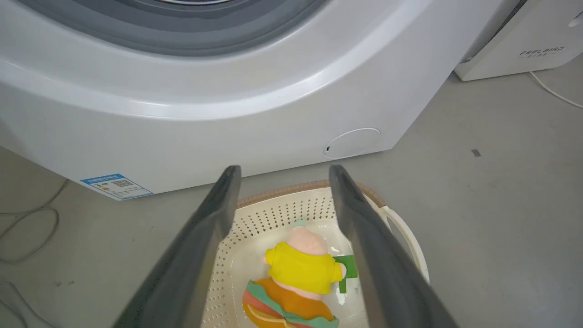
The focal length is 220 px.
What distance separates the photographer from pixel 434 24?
0.24 metres

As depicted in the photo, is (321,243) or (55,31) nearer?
(55,31)

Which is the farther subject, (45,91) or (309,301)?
(309,301)

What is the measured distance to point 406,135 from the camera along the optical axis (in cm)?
55.9

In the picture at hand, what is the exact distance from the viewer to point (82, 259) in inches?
17.49

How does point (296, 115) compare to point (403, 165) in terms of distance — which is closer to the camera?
point (296, 115)

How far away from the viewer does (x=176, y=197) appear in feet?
1.63

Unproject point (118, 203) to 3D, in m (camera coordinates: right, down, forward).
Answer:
(-0.383, 0.102, 0.497)

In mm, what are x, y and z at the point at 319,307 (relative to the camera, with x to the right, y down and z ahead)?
(47, 222, 328)

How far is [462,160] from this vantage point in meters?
0.53

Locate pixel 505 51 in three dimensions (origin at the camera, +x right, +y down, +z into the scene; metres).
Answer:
(0.549, -0.270, 0.531)

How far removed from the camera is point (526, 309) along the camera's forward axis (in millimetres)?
371

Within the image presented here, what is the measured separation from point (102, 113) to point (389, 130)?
17.67 inches

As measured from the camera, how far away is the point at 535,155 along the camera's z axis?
0.52 meters

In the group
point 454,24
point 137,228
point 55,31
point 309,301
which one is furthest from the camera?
point 137,228

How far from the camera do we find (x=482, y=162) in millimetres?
520

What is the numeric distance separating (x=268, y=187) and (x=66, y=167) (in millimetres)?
342

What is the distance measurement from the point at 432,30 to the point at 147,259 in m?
0.60

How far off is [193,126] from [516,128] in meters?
0.78

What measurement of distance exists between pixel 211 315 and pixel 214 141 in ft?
0.85

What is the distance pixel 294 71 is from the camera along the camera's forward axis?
0.927 feet

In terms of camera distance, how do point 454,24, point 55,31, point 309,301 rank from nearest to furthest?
point 55,31 → point 454,24 → point 309,301

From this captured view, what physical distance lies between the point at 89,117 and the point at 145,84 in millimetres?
77
